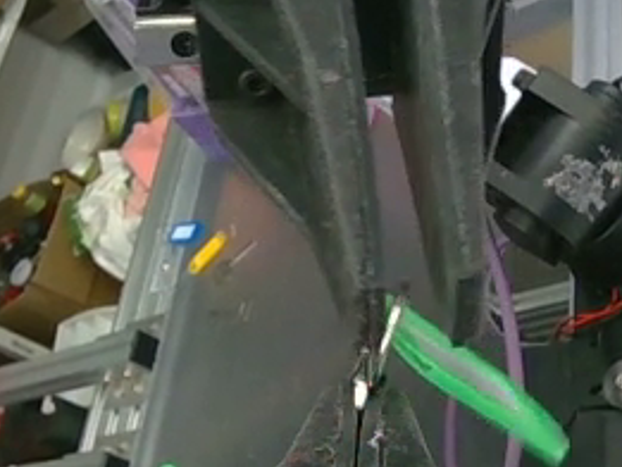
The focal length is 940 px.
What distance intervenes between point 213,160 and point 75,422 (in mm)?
288

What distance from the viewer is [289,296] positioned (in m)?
0.775

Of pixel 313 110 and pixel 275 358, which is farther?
pixel 275 358

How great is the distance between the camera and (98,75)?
116.52 inches

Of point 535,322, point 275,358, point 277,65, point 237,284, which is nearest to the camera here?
point 277,65

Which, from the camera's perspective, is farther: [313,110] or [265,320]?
[265,320]

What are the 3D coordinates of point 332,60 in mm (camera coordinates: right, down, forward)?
(3, -25, 138)

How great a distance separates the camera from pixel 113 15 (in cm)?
81.3

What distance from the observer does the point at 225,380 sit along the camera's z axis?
0.779m

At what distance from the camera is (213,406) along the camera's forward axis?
30.43 inches

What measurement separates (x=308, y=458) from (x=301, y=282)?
2.165ft

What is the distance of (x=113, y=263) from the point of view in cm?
209.6

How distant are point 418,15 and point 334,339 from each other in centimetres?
57.6

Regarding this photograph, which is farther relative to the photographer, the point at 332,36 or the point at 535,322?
the point at 535,322

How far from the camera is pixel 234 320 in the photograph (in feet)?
2.657

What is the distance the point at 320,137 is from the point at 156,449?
27.58 inches

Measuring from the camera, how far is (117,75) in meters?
3.000

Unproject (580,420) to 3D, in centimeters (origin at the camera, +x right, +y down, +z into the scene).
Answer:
(15.6, 10.9, 52.7)

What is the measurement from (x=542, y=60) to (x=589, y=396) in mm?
293

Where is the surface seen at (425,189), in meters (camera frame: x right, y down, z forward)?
(0.019, -0.007, 0.154)

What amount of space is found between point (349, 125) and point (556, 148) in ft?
1.123

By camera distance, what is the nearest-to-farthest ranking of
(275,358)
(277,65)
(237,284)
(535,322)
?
(277,65)
(535,322)
(275,358)
(237,284)

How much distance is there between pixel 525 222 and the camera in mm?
473
